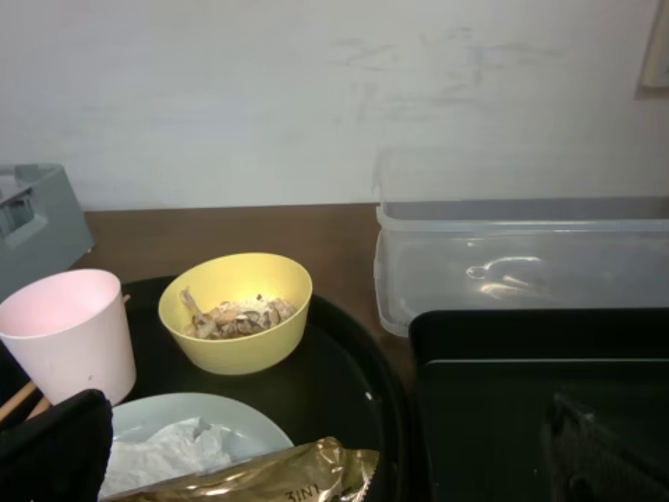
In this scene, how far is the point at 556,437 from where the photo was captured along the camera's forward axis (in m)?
0.090

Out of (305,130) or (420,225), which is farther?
(305,130)

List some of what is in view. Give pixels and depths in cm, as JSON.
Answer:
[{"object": "pale wall", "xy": [300, 96], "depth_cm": 55.6}]

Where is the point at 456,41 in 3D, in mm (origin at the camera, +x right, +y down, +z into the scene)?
(139, -239, 514)

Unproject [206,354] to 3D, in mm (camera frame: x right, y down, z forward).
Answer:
(-91, 74, 319)

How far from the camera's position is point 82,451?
0.084 metres

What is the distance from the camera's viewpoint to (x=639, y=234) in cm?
31.5

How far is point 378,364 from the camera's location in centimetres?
31.9

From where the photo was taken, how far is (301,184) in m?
0.617

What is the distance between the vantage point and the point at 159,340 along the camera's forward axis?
0.380m

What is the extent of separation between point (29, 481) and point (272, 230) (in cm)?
50.1

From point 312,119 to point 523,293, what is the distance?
0.340 metres

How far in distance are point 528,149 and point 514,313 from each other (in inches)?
12.30

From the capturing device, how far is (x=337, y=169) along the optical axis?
602mm

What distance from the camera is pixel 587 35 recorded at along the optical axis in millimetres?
504

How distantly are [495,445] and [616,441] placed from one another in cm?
23.3

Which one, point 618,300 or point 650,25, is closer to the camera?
point 618,300

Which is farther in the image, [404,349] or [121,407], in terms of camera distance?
[404,349]
